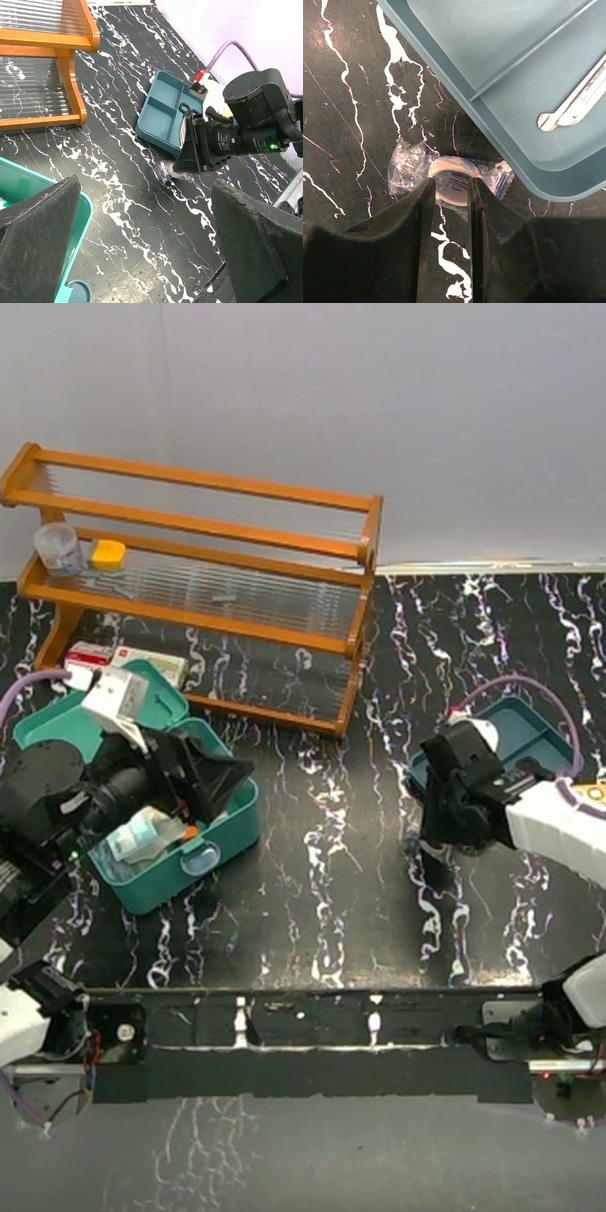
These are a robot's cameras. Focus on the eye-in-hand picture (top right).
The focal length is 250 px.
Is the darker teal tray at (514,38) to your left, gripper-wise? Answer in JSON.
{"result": false}
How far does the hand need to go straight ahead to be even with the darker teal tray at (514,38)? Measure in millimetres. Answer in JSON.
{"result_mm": 47}
